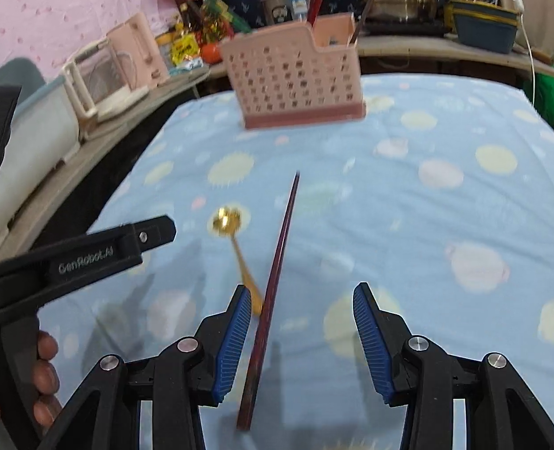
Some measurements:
less depth (the point at (96, 105) vs the point at (371, 24)) - The point at (96, 105)
less depth (the point at (464, 68) vs the point at (140, 185)) - The point at (140, 185)
less depth (the point at (521, 238) vs the point at (455, 395)) - The point at (455, 395)
the point at (371, 24) distance from the point at (140, 185) - 0.804 m
the point at (334, 142) depth estimate - 0.316 m
